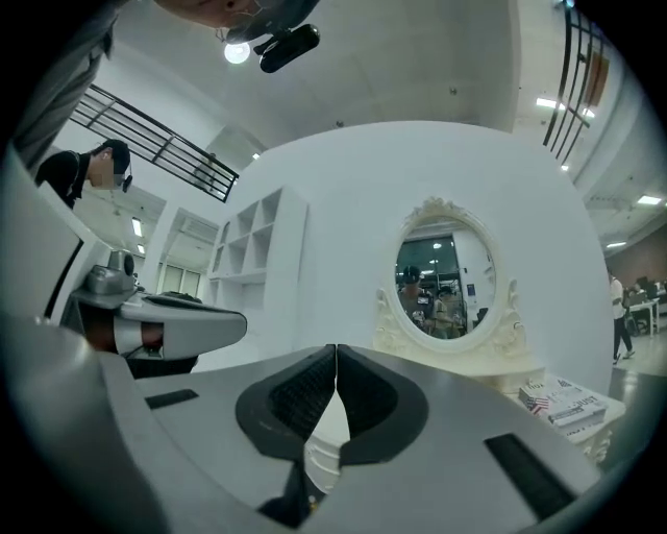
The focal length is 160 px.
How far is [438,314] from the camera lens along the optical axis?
0.611m

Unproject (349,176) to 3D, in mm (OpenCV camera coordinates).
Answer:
(85, -676, 1054)

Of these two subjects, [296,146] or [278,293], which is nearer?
[278,293]

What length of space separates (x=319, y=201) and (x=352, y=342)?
984mm

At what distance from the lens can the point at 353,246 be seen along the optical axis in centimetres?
88.8

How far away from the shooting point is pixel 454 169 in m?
0.694

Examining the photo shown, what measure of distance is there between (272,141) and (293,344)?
500.9 cm

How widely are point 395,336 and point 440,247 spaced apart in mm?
466

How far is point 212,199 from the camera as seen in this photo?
2241mm

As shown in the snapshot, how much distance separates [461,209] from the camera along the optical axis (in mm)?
611

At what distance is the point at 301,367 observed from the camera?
0.074 m

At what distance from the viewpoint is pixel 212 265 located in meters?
1.332

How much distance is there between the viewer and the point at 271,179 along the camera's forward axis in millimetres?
1665

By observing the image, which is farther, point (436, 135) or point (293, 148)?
point (293, 148)

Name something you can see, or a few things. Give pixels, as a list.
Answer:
- mirror (447, 280)

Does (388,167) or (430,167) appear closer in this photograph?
(430,167)

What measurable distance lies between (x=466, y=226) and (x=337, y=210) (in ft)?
2.513

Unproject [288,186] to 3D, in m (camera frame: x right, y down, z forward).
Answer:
(-0.356, -0.593, 1.021)
